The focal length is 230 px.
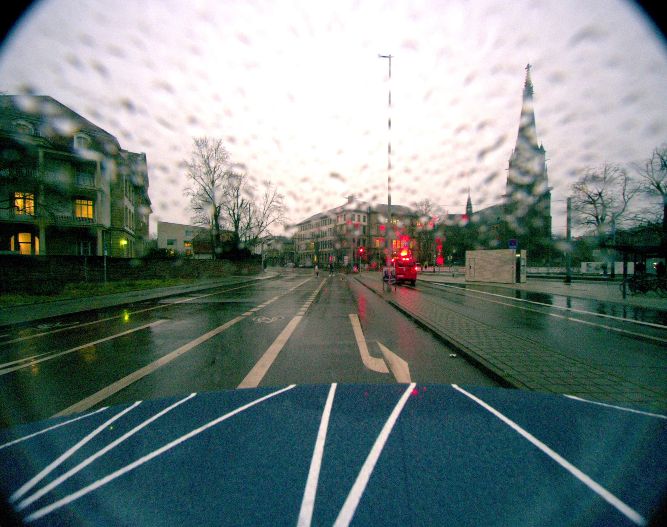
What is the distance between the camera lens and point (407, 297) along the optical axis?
1051cm

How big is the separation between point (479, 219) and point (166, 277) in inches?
2938

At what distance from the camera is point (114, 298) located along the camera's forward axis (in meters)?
11.8

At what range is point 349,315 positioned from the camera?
304 inches

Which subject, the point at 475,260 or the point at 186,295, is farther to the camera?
the point at 475,260

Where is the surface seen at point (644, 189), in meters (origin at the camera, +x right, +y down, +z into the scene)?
(48.61, -11.98, 36.72)

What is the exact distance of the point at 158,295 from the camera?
13094mm

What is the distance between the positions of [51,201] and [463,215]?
272ft

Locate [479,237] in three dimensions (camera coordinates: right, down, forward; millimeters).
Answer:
(40347, -7855, 65196)

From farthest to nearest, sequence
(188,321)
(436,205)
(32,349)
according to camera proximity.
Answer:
(436,205) → (188,321) → (32,349)

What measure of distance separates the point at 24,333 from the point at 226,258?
2726 centimetres

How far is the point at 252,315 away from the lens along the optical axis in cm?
802

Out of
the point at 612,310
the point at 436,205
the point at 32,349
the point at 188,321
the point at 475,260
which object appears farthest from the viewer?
the point at 436,205

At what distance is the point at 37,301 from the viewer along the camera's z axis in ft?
33.9

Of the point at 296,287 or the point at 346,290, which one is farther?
the point at 296,287

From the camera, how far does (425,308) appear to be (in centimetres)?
805

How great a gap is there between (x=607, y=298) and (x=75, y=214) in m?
49.5

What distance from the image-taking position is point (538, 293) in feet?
43.5

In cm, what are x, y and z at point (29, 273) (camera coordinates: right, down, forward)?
(-2435, 60, 1871)

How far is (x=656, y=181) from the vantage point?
3746 centimetres

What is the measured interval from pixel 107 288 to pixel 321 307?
46.3 feet

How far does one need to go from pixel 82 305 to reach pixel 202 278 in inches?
755

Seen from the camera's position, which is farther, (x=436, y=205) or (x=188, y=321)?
(x=436, y=205)
